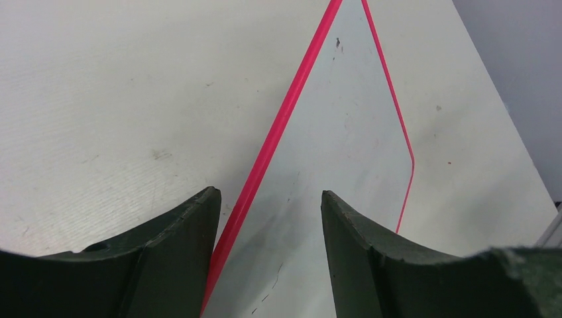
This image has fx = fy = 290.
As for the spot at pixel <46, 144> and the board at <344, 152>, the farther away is the spot at pixel <46, 144>.
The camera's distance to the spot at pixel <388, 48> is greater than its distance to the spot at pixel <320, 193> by 28cm.
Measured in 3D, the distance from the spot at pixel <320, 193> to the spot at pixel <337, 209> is 8cm.
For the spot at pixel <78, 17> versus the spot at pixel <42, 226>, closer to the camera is the spot at pixel <42, 226>.
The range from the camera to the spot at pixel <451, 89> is 52cm.
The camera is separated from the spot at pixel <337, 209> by 11cm.
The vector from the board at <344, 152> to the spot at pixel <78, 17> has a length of 32cm.
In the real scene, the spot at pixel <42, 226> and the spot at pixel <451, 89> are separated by 62cm, point to point.
